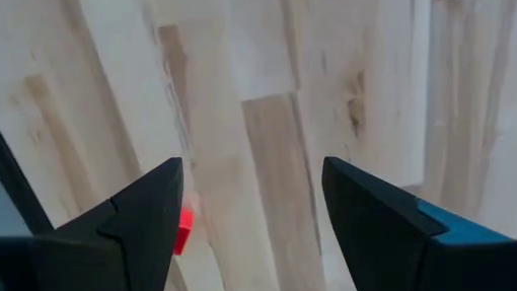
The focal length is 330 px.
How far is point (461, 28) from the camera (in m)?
0.218
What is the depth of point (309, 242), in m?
0.294
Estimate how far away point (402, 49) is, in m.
0.223
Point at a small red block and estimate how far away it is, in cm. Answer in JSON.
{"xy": [189, 214], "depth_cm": 27.1}
